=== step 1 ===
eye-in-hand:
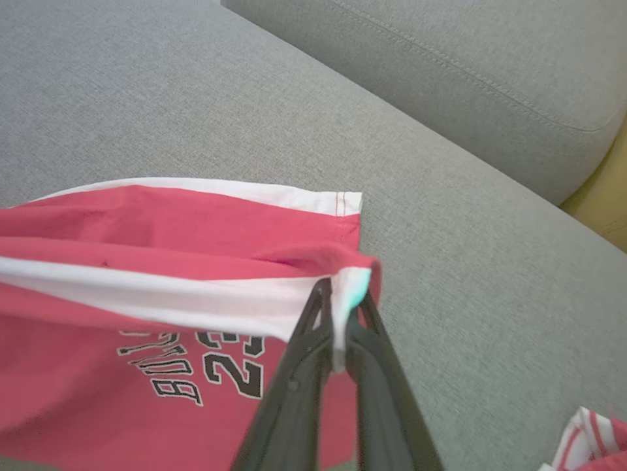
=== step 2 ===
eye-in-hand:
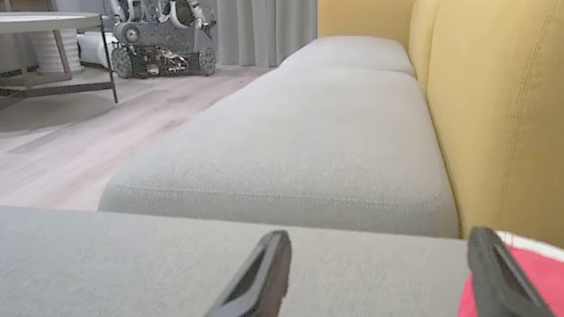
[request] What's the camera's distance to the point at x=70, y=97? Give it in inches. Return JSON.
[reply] {"estimate_in": 110.8}
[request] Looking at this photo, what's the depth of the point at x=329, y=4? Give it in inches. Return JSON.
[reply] {"estimate_in": 114.7}
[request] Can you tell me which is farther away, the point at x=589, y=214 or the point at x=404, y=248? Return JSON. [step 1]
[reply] {"estimate": "point at x=589, y=214"}
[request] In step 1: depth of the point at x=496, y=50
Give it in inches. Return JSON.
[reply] {"estimate_in": 14.4}
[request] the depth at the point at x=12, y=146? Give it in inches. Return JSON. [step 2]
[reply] {"estimate_in": 78.5}
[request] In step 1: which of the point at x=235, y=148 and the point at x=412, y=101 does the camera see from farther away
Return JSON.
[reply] {"estimate": "point at x=412, y=101"}
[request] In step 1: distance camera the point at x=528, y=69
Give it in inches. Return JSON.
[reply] {"estimate_in": 14.1}
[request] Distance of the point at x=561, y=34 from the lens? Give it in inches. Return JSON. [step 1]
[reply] {"estimate_in": 14.7}
